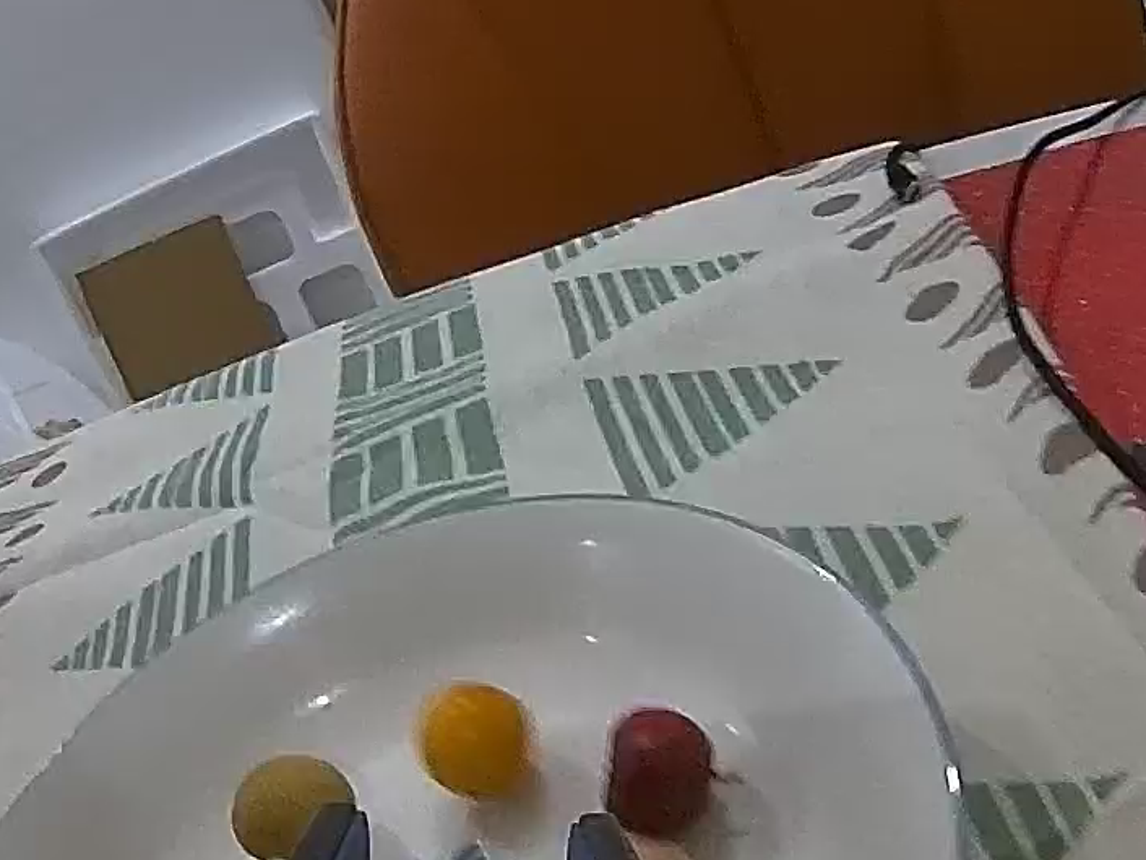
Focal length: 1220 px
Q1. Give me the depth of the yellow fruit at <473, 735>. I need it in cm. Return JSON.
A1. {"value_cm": 25.0}

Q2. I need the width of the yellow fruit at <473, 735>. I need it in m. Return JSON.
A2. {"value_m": 0.025}

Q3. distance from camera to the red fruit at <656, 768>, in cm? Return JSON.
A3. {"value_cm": 22.1}

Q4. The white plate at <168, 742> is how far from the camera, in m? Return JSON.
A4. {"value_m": 0.279}

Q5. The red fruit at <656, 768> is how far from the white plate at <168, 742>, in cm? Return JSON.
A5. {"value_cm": 12.1}

